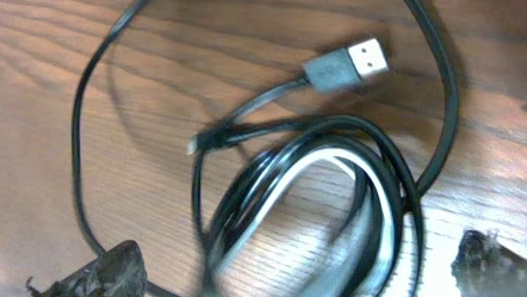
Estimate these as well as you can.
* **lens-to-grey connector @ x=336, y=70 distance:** 16.0 centimeters
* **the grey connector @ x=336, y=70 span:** 3.2 centimeters
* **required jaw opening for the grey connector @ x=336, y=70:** 1.6 centimeters
